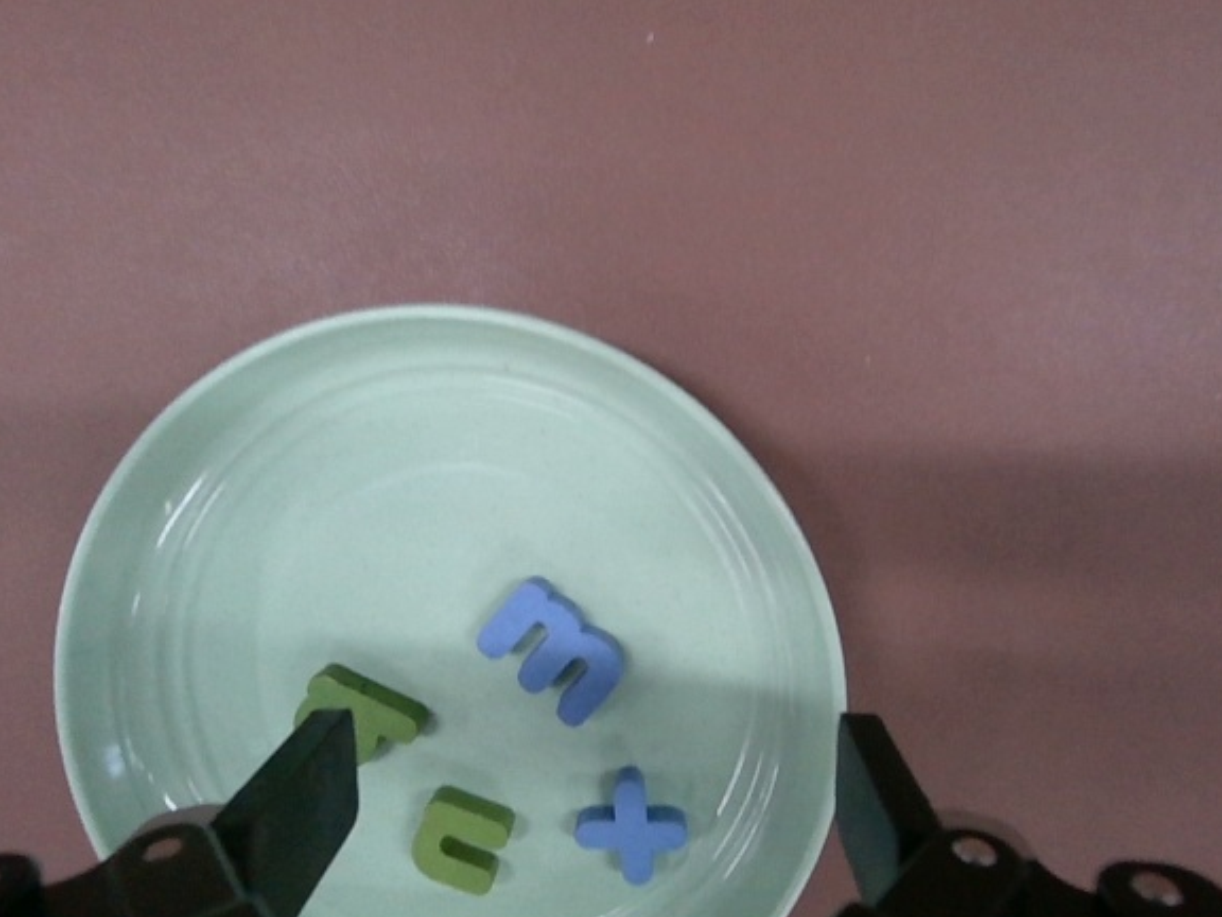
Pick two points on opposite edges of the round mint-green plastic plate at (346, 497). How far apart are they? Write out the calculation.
Physical size ≈ 19.3 cm
Edge pixels: (60, 627), (834, 627)
Size in pixels = 834 − 60 = 774 px
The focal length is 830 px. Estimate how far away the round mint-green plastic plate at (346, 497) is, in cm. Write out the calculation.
Depth = focal length × physical size / size in pixels = 830 × 19.3 / 774 = 20.7 cm
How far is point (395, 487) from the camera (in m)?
0.222
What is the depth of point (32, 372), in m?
0.229
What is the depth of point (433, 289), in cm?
22.2
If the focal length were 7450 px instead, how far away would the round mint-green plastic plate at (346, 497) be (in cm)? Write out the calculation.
Depth = focal length × physical size / size in pixels = 7450 × 19.3 / 774 = 185.8 cm
